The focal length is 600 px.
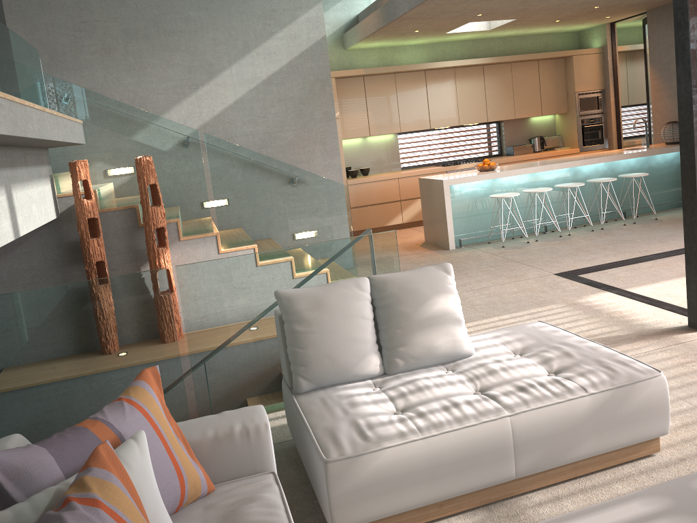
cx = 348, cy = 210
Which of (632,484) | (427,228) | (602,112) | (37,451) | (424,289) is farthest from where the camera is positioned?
(602,112)

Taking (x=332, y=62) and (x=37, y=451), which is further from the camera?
(x=332, y=62)

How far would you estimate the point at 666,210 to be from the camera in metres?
8.65

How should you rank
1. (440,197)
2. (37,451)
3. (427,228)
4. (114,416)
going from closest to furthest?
(37,451)
(114,416)
(440,197)
(427,228)

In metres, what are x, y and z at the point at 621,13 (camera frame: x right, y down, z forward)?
(4.22, -3.05, 9.32)

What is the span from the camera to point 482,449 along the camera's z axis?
2421 mm

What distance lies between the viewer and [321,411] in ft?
8.71

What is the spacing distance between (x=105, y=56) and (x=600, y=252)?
18.8 ft

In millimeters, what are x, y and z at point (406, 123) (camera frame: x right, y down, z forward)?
(942, -1414, 9736)

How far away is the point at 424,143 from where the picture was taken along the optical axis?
1044 centimetres

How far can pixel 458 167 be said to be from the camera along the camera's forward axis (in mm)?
9796

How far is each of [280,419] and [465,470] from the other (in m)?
1.41

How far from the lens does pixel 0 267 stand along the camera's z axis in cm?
498

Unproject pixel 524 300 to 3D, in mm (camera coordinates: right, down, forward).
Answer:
(1526, 777, 5218)

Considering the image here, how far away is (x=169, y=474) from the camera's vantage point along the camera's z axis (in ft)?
6.42

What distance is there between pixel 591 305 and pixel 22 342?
4073 mm

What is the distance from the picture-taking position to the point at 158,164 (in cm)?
533

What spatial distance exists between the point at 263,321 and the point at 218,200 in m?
2.20

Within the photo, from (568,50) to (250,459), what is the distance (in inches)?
379

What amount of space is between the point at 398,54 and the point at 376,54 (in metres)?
0.38

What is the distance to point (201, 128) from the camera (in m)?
6.68

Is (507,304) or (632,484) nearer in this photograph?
(632,484)

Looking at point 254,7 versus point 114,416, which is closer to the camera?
point 114,416
